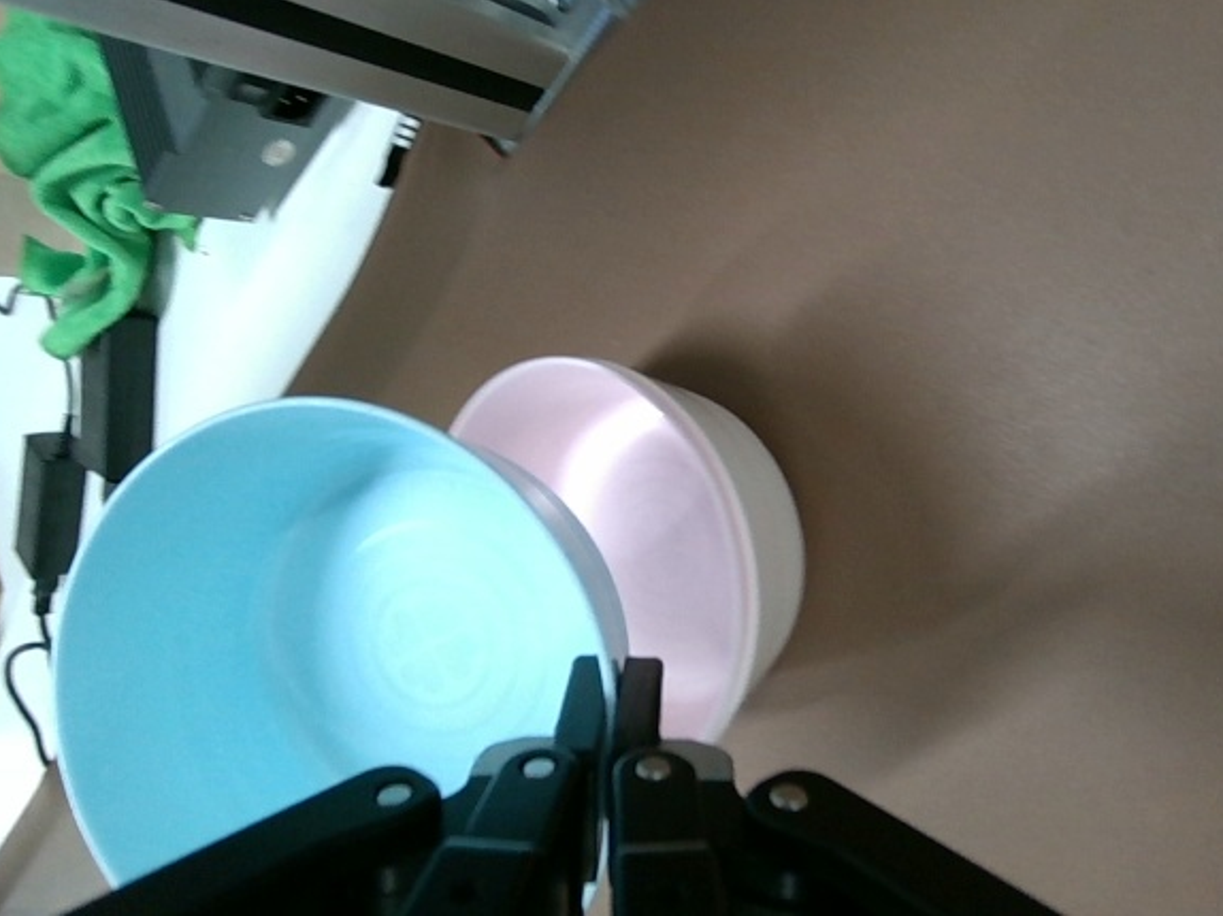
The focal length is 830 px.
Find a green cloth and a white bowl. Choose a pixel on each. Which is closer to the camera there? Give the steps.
Green cloth: at (58, 118), depth ≈ 45.9 cm
White bowl: at (674, 488), depth ≈ 26.8 cm
Depths: 26.8 < 45.9
Closer to the camera: white bowl
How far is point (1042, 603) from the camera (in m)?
0.206
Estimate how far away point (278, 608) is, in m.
0.203
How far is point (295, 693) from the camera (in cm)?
20.4
